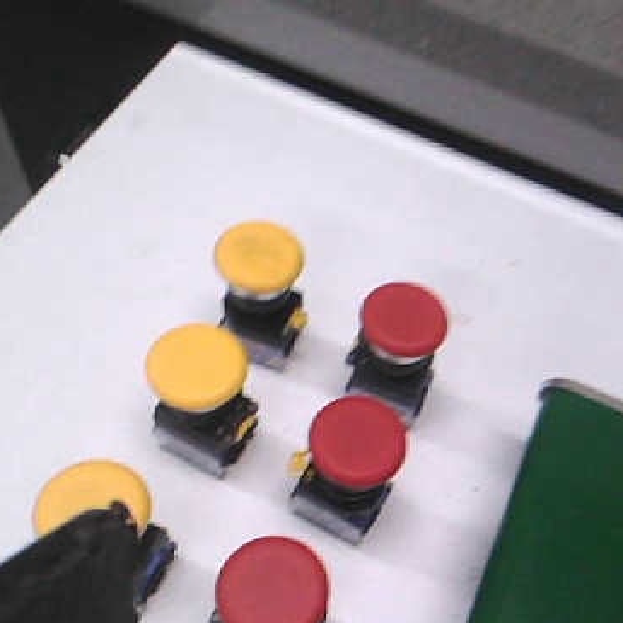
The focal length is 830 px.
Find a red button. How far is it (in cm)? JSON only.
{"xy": [272, 581], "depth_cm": 28.6}
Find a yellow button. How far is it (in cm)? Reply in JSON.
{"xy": [197, 366], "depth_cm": 32.4}
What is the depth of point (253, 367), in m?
0.41
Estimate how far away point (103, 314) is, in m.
0.41
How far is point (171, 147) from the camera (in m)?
0.47
